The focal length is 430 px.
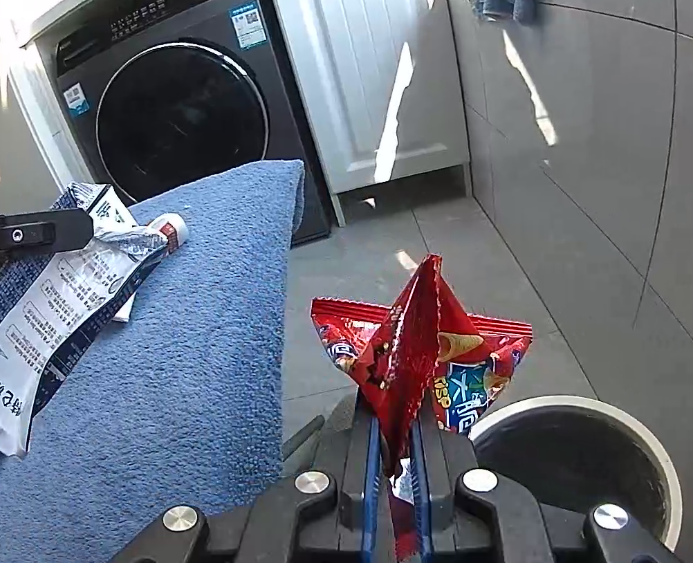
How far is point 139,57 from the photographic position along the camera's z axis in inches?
33.08

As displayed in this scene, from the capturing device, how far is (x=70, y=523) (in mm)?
196

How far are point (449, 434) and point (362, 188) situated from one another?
4.087 ft

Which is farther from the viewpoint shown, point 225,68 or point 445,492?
point 225,68

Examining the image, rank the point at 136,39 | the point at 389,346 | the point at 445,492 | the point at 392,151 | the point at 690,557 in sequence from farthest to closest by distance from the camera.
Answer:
the point at 392,151
the point at 136,39
the point at 690,557
the point at 389,346
the point at 445,492

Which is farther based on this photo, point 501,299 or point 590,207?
point 501,299

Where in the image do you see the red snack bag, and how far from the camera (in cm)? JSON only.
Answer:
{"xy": [427, 356], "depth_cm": 10.7}

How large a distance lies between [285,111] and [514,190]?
0.572 m

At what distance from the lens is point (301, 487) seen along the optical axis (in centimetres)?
7.5

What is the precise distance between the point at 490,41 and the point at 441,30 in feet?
0.845

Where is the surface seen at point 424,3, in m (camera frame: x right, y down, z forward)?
(0.169, -0.670, 0.853)

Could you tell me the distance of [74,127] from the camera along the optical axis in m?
0.948

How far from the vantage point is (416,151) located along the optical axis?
1110 millimetres

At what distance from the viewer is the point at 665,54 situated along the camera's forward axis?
0.265m

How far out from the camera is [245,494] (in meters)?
0.201

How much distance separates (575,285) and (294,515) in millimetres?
703

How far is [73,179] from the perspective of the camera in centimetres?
102.0

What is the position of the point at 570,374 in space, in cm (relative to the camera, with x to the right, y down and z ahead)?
(40.6, 17.1, 68.8)

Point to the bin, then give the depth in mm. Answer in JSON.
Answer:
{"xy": [664, 474], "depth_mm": 284}
